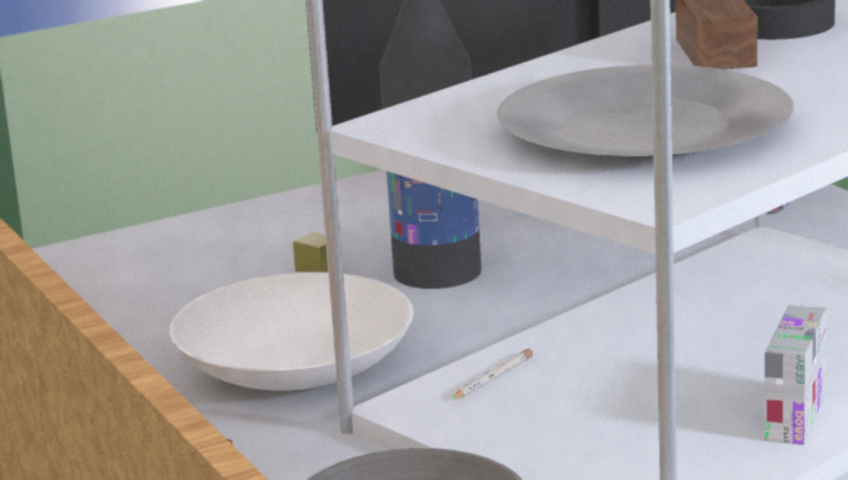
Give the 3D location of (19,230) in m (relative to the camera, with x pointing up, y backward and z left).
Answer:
(0.014, -3.185, 0.616)

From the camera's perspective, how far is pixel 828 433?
4.716 ft

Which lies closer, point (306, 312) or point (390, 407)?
point (390, 407)

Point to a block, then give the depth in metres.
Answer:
[717, 33], 1.502 metres

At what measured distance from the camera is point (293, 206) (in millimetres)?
1970

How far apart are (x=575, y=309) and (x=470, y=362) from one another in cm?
12.4

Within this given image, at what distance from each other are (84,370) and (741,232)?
678 millimetres

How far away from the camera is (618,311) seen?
65.10 inches

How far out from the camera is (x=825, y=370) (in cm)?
148.6

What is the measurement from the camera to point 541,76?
4.997 ft

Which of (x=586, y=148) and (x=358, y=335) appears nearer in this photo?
(x=586, y=148)

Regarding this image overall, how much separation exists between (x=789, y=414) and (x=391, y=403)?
0.953 ft

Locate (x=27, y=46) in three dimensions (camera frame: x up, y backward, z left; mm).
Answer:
(535, -5780, 1096)

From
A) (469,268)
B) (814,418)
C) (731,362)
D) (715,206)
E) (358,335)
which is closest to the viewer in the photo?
(715,206)

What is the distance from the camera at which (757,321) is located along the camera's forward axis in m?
1.62

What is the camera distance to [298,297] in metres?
1.70

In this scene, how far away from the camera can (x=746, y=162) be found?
1325 millimetres

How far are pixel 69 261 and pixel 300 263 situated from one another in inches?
8.63
